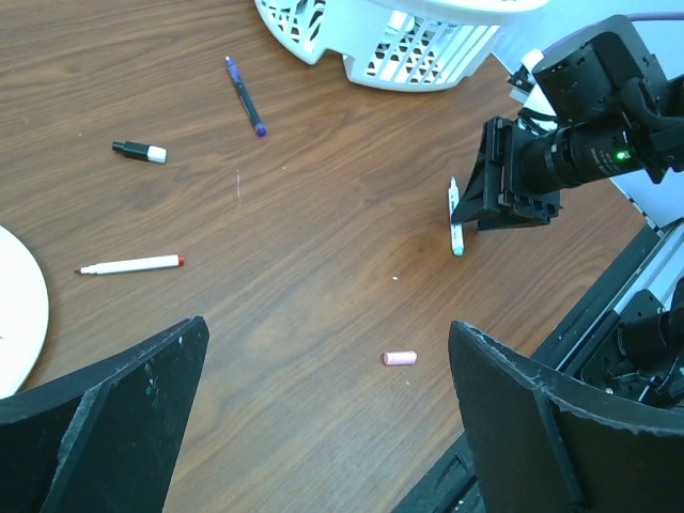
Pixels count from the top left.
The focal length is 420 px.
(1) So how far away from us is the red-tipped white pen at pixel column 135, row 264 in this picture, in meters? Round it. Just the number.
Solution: 0.37
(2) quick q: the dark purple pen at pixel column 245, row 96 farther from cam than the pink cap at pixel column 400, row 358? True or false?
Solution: True
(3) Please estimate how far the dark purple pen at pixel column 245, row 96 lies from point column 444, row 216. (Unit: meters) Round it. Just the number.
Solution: 0.28
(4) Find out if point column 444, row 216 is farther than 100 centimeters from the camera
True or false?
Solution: False
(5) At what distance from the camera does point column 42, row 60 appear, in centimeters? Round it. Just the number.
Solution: 43
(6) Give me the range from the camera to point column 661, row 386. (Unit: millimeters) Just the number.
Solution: 483
